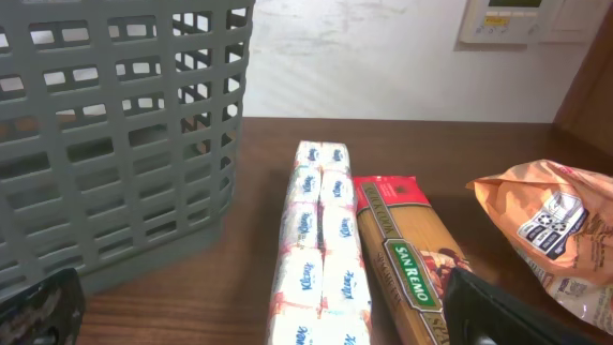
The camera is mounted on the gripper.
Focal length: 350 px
Tell me the sideways distance I'd have to cover to line up with the spaghetti pack seen at 404,257. I need it in metres. right: 0.116
how far is the orange snack bag seen at 554,230 off the gripper centerline, left or right? I need it in metres. right: 0.237
In this wrist-cam shot, is the white tissue pack strip seen at 318,248 on the left or the right side of the fingers? right
Is the gripper going to be short of the spaghetti pack seen at 404,257 even after moving 0.07 metres in the direction it points? yes
